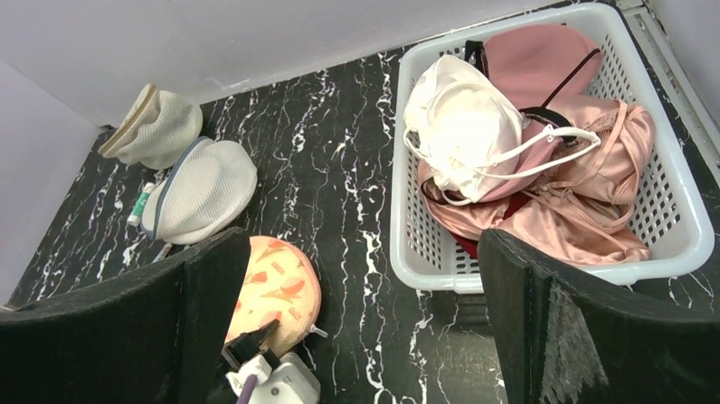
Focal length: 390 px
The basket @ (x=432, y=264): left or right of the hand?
right
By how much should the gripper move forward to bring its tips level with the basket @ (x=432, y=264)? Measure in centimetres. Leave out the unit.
13
